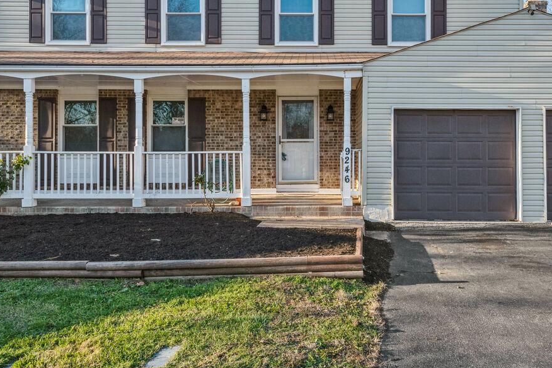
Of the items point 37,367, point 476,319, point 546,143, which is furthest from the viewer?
point 546,143

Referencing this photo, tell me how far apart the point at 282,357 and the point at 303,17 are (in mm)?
9726

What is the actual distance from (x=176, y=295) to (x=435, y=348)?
8.47 ft

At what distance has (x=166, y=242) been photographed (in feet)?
24.6

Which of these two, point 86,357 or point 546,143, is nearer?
point 86,357

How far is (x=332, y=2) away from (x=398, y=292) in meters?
8.37

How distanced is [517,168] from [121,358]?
8.43 meters

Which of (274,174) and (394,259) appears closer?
(394,259)

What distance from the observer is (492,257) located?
682 centimetres

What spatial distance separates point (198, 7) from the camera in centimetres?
1211

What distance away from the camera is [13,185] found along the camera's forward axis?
35.2 feet

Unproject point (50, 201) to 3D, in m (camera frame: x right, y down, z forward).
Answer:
(-4.52, 0.32, 10.93)

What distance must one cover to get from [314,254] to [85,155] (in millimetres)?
7184

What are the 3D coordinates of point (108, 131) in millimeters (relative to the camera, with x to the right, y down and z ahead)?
(-3878, -1264, 12398)

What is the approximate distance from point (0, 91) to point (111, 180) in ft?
12.4

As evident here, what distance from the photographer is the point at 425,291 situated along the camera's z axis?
17.6 feet

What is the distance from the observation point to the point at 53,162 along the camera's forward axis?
448 inches

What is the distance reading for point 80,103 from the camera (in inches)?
492

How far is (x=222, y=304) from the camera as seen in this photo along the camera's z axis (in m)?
4.87

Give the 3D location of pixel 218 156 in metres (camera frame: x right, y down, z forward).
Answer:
(-1.24, -0.64, 11.64)

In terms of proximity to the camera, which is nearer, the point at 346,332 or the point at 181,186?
the point at 346,332

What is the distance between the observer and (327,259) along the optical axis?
18.8 feet

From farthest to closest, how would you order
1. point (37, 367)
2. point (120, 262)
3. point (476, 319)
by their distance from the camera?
point (120, 262), point (476, 319), point (37, 367)
